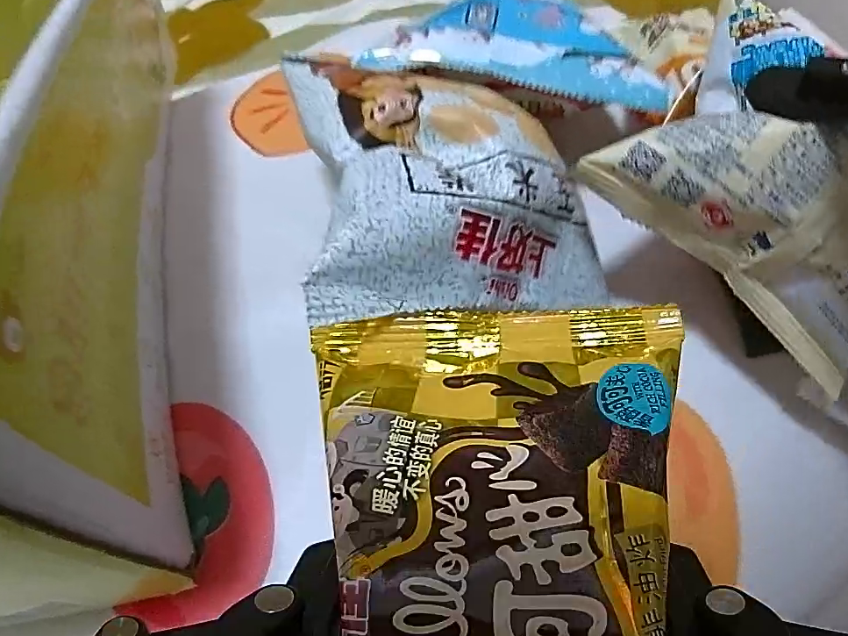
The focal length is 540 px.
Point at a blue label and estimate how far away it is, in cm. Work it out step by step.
Pixel: (635, 397)
Endpoints: (634, 363), (634, 428)
Size in pixels = 428 − 363 = 65 px
True size ≈ 1.1 cm
Depth = focal length × true size / size in pixels = 540 × 1.1 / 65 = 9.1 cm
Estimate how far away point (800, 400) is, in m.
0.192
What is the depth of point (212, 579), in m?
0.145
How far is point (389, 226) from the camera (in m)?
0.126
